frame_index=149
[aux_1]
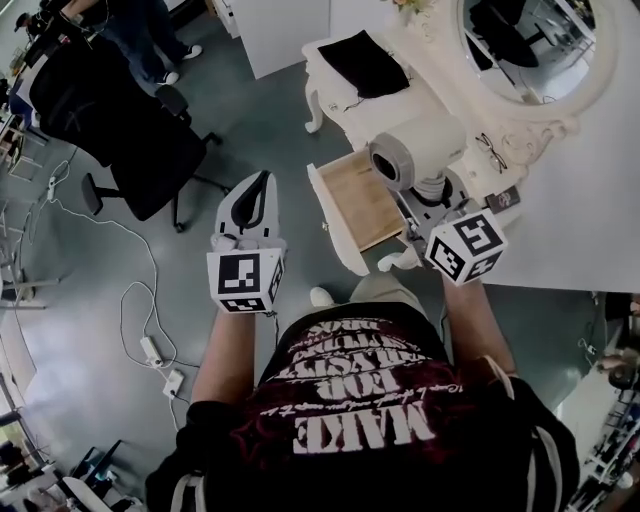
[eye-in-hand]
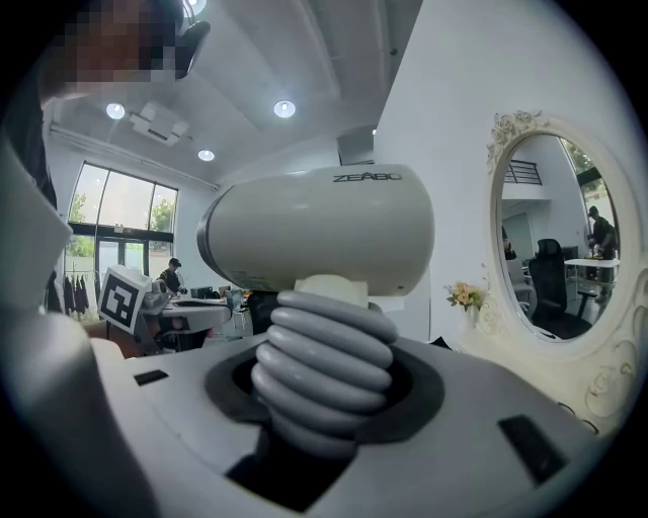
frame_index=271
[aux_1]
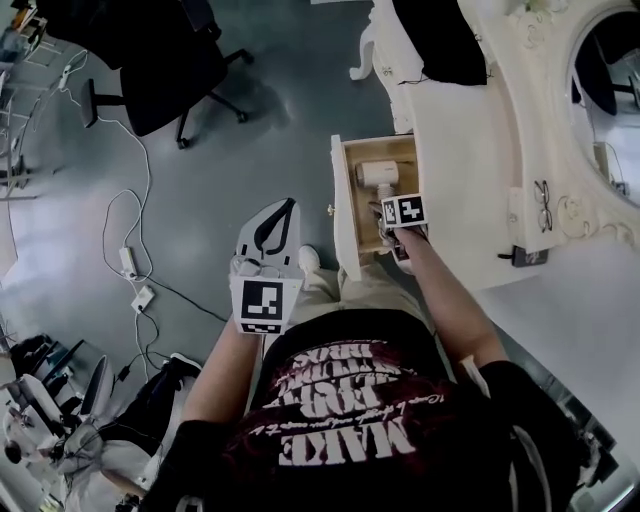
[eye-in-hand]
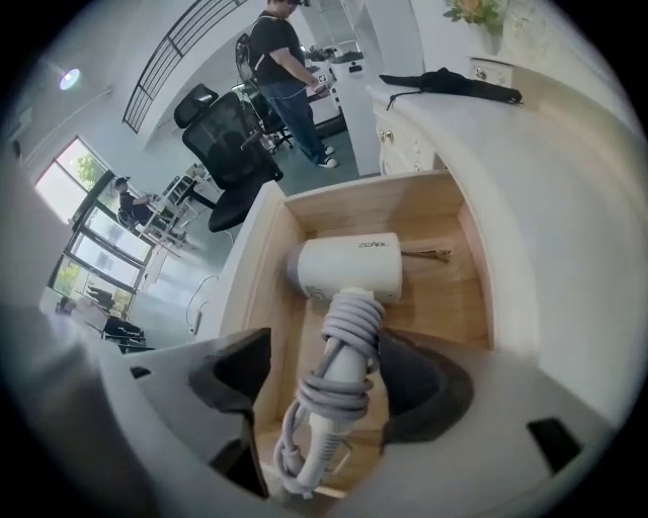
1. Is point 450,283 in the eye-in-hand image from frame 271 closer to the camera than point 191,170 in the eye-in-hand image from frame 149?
yep
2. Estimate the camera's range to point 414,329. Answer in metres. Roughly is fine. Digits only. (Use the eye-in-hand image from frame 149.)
1.16
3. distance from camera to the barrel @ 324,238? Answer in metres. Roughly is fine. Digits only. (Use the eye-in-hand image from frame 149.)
0.08
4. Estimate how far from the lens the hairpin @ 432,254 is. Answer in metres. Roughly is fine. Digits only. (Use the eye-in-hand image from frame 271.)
0.16
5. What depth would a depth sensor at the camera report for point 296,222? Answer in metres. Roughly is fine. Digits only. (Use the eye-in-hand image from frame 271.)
0.23
